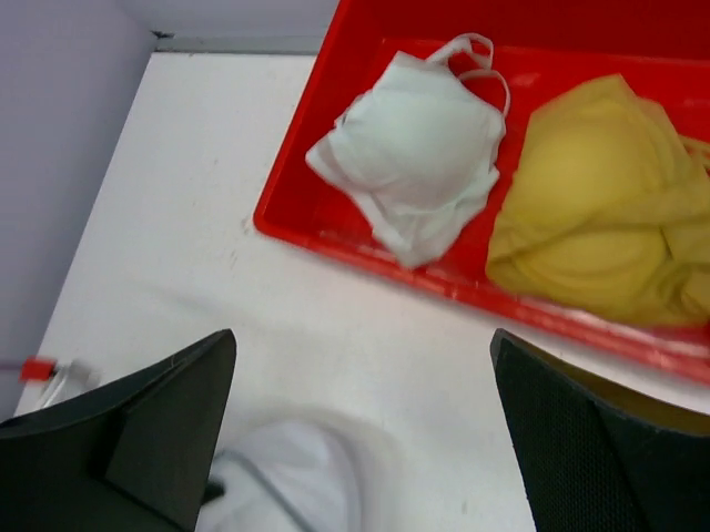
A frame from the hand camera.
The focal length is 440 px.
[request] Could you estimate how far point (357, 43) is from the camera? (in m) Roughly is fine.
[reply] 0.47 m
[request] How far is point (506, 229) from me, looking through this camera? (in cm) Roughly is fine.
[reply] 38 cm
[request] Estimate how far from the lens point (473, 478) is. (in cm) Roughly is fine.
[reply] 38 cm
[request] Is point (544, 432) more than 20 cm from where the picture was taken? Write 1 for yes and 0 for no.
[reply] 0
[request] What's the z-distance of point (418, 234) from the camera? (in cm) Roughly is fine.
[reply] 42 cm
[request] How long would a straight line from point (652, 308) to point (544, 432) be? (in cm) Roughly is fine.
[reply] 29 cm
